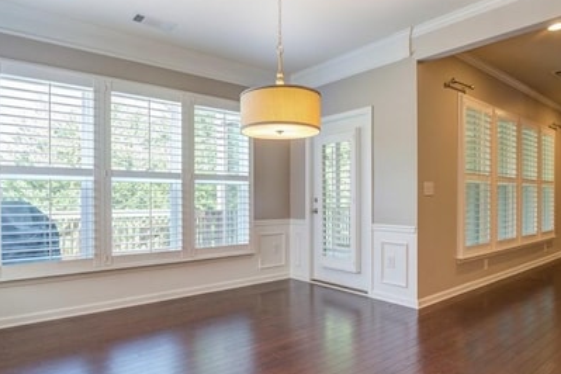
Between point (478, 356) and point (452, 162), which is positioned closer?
point (478, 356)

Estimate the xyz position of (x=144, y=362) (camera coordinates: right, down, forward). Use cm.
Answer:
(-98, 125, 272)

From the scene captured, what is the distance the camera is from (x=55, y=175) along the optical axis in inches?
142

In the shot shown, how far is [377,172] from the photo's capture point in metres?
4.58

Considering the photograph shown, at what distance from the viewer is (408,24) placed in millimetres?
4063

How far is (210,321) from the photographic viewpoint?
3.65 m

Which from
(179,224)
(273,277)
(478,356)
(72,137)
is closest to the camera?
(478,356)

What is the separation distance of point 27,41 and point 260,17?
2142 millimetres

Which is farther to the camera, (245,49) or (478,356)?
(245,49)

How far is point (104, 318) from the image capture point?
3678 mm

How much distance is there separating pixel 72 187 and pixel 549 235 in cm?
727

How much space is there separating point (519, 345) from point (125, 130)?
13.2 feet

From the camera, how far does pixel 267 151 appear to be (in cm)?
542

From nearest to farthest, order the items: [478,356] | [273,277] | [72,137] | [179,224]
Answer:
[478,356], [72,137], [179,224], [273,277]

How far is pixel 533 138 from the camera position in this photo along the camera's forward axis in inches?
257

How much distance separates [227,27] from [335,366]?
323 cm

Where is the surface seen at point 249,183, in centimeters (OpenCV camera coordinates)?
(-41, -3, 513)

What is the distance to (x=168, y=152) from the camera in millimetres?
4411

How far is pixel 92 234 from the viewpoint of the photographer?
382cm

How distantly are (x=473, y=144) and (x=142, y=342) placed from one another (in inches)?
172

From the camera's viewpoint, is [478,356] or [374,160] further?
[374,160]

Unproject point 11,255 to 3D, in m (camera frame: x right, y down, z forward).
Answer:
(-2.38, 0.61, 3.38)

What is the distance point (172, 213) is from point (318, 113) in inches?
99.4
